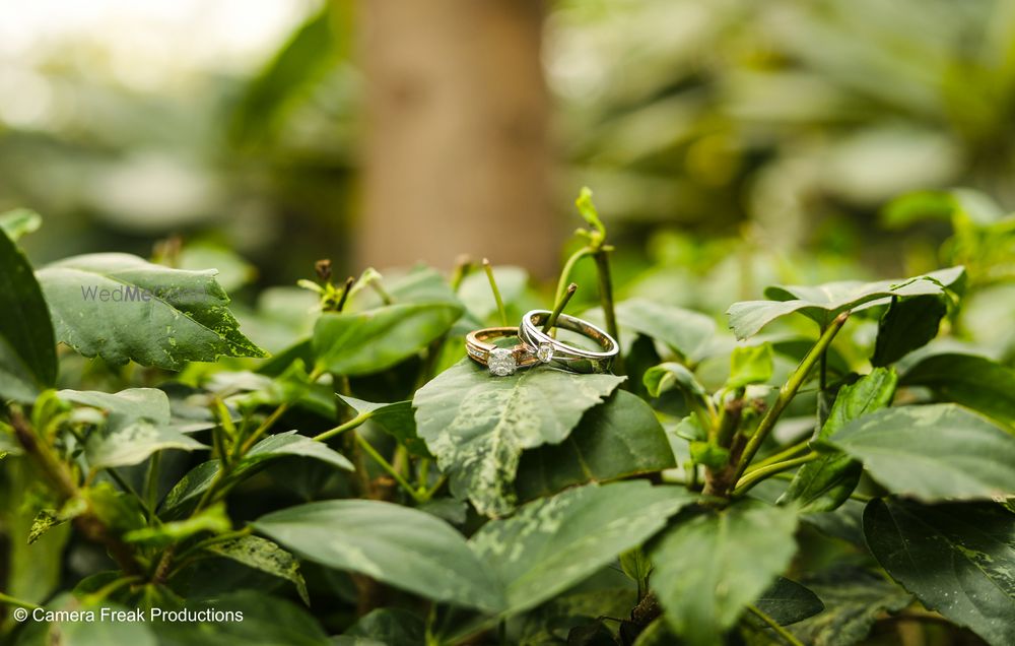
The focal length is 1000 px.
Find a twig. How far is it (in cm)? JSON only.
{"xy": [789, 393], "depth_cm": 19.1}
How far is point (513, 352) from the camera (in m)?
0.21
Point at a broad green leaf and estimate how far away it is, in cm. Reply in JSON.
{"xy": [388, 548], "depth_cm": 16.5}
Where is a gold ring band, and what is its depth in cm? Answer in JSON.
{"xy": [496, 352], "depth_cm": 20.4}
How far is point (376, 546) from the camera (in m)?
0.17
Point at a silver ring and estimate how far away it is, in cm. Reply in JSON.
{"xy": [564, 350], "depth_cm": 20.8}
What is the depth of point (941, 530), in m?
0.20
